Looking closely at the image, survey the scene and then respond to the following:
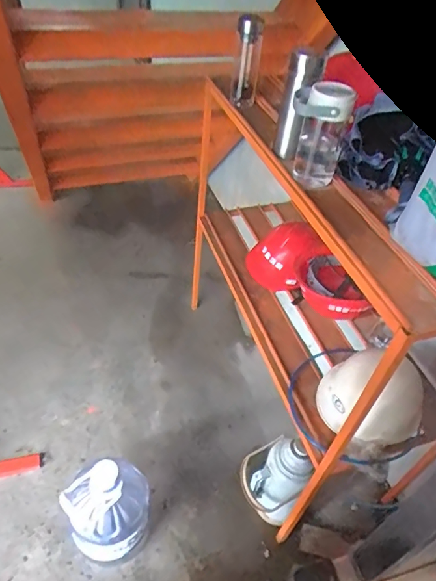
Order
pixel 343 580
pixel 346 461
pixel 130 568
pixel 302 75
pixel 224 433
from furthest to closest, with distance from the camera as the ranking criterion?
pixel 224 433 > pixel 130 568 > pixel 346 461 > pixel 302 75 > pixel 343 580

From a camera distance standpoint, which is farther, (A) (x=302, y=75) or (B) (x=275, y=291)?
(B) (x=275, y=291)

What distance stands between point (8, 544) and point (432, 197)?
53.65 inches

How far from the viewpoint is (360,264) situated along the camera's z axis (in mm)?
682

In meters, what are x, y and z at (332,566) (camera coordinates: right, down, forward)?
(0.154, 0.369, 0.583)

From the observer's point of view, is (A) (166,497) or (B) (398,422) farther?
(A) (166,497)

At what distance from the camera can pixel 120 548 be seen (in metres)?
1.06

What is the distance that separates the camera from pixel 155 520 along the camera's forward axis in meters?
1.32

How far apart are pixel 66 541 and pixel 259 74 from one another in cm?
138.3

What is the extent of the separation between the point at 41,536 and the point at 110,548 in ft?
1.08

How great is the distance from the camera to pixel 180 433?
1.51 m

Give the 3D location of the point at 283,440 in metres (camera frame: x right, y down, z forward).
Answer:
(0.183, 0.419, 1.217)

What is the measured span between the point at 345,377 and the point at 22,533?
3.299 feet

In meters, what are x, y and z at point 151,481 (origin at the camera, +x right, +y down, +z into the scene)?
(-0.213, 0.613, 1.393)

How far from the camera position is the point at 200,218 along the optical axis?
1596 millimetres

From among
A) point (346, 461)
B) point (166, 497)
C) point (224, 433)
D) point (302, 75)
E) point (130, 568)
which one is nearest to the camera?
point (302, 75)

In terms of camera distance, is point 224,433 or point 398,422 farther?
point 224,433

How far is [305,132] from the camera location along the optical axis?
0.83 m

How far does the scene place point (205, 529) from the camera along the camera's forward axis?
1299mm

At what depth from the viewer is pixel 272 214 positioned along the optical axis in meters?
1.72

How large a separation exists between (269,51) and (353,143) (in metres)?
0.43

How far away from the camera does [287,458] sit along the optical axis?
3.699ft

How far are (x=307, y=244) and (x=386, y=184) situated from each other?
0.46 metres
